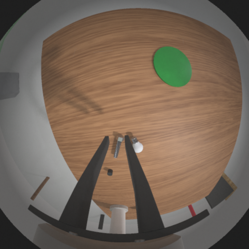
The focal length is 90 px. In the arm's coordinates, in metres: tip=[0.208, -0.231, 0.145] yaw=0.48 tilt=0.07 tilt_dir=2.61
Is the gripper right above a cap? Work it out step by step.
Cap: pixel (110, 172)
Going straight down, the gripper lands at: (119, 126)
Error right in the picture: about -0.035 m
Error up in the picture: about -0.127 m
Picture right, in the arm's axes = (cos(yaw), sin(yaw)) = (cos(0.48), sin(0.48)) = (0.887, 0.462)
Picture up, in the arm's axes = (-sin(yaw), cos(yaw)) = (-0.462, 0.887)
Move = error right * picture right + error up * picture up = -0.035 * (0.887, 0.462) + (-0.127) * (-0.462, 0.887) = (0.028, -0.129) m
Target = tip + move = (0.208, -0.231) + (0.028, -0.129) = (0.236, -0.360) m
Length of the move = sqrt(0.028^2 + (-0.129)^2) = 0.132 m
Lined up (within 0.02 m)? 0.132 >= 0.02, so no
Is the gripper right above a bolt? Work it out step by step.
Bolt: pixel (119, 139)
Going straight down, the gripper lands at: (119, 126)
Error right in the picture: about -0.001 m
Error up in the picture: about -0.025 m
Picture right, in the arm's axes = (cos(yaw), sin(yaw)) = (cos(0.48), sin(0.48)) = (0.887, 0.462)
Picture up, in the arm's axes = (-sin(yaw), cos(yaw)) = (-0.462, 0.887)
Move = error right * picture right + error up * picture up = -0.001 * (0.887, 0.462) + (-0.025) * (-0.462, 0.887) = (0.011, -0.023) m
Target = tip + move = (0.208, -0.231) + (0.011, -0.023) = (0.219, -0.254) m
Length of the move = sqrt(0.011^2 + (-0.023)^2) = 0.025 m
Lined up (within 0.02 m)? 0.025 >= 0.02, so no
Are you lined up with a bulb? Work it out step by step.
Bulb: pixel (137, 145)
Going straight down, the gripper lands at: (119, 126)
Error right in the picture: about 0.037 m
Error up in the picture: about -0.037 m
Picture right, in the arm's axes = (cos(yaw), sin(yaw)) = (cos(0.48), sin(0.48)) = (0.887, 0.462)
Picture up, in the arm's axes = (-sin(yaw), cos(yaw)) = (-0.462, 0.887)
Move = error right * picture right + error up * picture up = 0.037 * (0.887, 0.462) + (-0.037) * (-0.462, 0.887) = (0.050, -0.016) m
Target = tip + move = (0.208, -0.231) + (0.050, -0.016) = (0.258, -0.247) m
Length of the move = sqrt(0.050^2 + (-0.016)^2) = 0.052 m
Lined up (within 0.02 m)? 0.052 >= 0.02, so no
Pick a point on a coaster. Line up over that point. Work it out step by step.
Coaster: pixel (172, 66)
Going straight down, the gripper lands at: (119, 126)
Error right in the picture: about 0.123 m
Error up in the picture: about 0.134 m
Picture right, in the arm's axes = (cos(yaw), sin(yaw)) = (cos(0.48), sin(0.48)) = (0.887, 0.462)
Picture up, in the arm's axes = (-sin(yaw), cos(yaw)) = (-0.462, 0.887)
Move = error right * picture right + error up * picture up = 0.123 * (0.887, 0.462) + 0.134 * (-0.462, 0.887) = (0.047, 0.176) m
Target = tip + move = (0.208, -0.231) + (0.047, 0.176) = (0.255, -0.055) m
Length of the move = sqrt(0.047^2 + 0.176^2) = 0.182 m
Lined up before the move (within 0.02 m)? 0.182 >= 0.02, so no
